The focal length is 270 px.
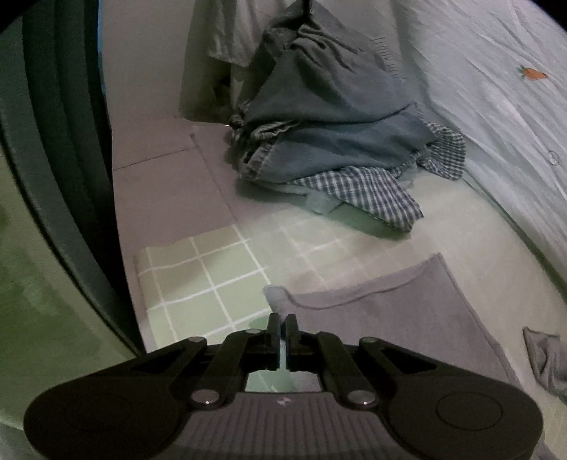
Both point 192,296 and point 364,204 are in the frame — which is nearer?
point 192,296

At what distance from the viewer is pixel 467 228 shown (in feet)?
1.151

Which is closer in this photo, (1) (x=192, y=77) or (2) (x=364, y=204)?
(2) (x=364, y=204)

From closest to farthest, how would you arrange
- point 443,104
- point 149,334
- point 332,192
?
point 149,334
point 332,192
point 443,104

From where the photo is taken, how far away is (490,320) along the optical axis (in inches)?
9.61

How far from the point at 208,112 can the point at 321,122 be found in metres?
0.257

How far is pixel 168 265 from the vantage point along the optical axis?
23.1 centimetres

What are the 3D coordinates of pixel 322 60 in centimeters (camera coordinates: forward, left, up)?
(27.5, -5.0, 25.2)

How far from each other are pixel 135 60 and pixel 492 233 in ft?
2.306

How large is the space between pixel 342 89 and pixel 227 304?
28.0cm

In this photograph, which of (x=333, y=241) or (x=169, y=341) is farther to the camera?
(x=333, y=241)

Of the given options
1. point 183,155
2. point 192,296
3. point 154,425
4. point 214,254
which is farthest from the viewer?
point 183,155

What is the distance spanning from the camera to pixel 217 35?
31.1cm

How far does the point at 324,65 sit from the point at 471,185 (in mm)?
402

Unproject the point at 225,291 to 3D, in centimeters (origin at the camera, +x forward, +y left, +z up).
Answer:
(22.5, 5.2, -3.3)

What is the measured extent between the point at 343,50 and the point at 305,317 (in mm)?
374

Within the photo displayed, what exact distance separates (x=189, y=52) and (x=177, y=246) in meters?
0.378

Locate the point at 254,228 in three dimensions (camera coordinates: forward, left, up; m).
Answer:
(0.276, 0.031, 0.026)

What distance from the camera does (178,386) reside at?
6.3 centimetres

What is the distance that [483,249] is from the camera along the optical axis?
1.070 feet

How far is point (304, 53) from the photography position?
0.276 m

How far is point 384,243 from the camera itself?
293mm

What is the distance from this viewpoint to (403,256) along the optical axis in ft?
0.937
